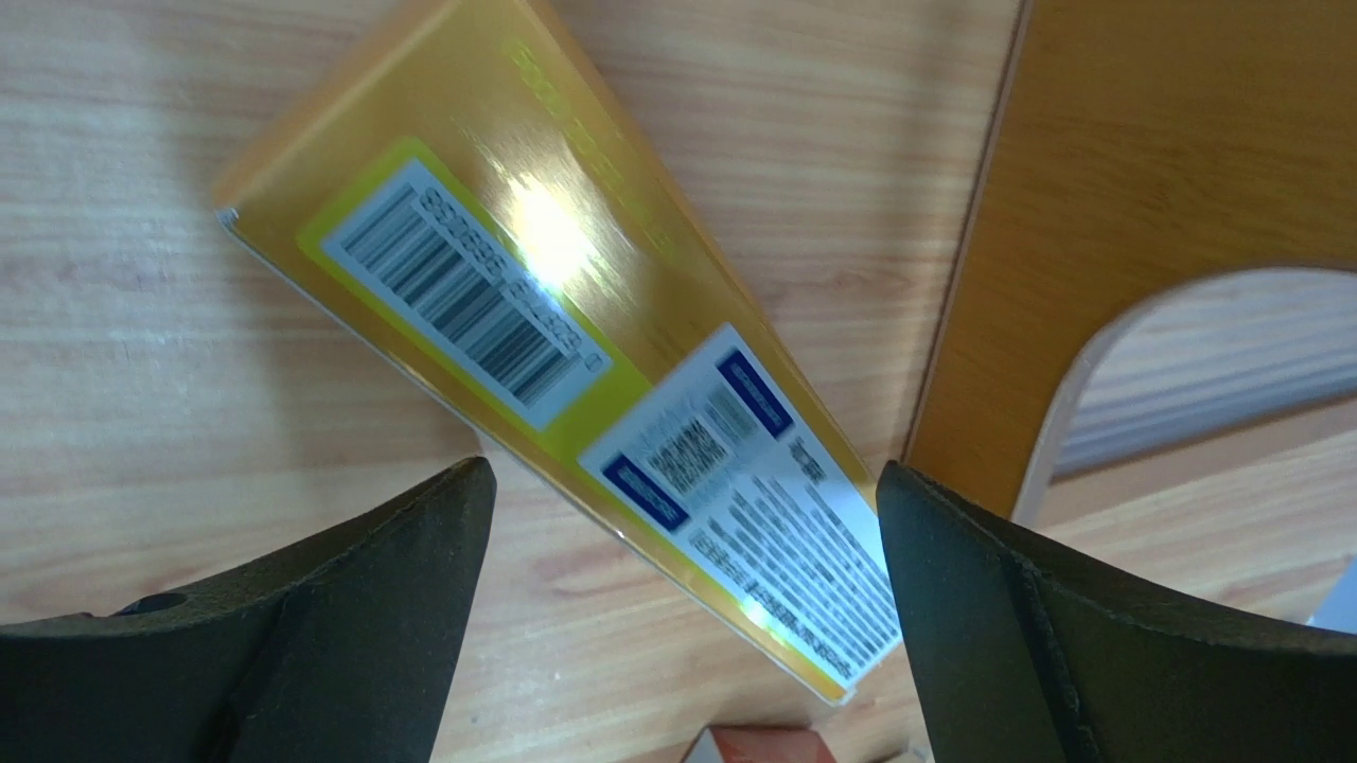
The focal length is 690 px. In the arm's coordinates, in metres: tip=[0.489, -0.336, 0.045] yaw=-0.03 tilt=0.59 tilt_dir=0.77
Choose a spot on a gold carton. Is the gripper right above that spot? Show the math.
Gold carton: at (542, 302)
Spot straight below the gripper: (684, 475)
Error right in the picture ≈ -0.031 m
Error up in the picture ≈ 0.049 m
Picture right, in the arm's axes = (cos(yaw), sin(yaw)) = (cos(-0.03), sin(-0.03)) = (1.000, -0.030)
Picture up, in the arm's axes = (-sin(yaw), cos(yaw)) = (0.030, 1.000)
Move = error right * picture right + error up * picture up = -0.031 * (1.000, -0.030) + 0.049 * (0.030, 1.000) = (-0.030, 0.050) m
Target = tip + move = (0.489, -0.336) + (-0.030, 0.050) = (0.459, -0.286) m
Distance to move = sqrt((-0.030)^2 + 0.050^2) = 0.058 m
Lined up (within 0.02 m)? 0.058 >= 0.02, so no
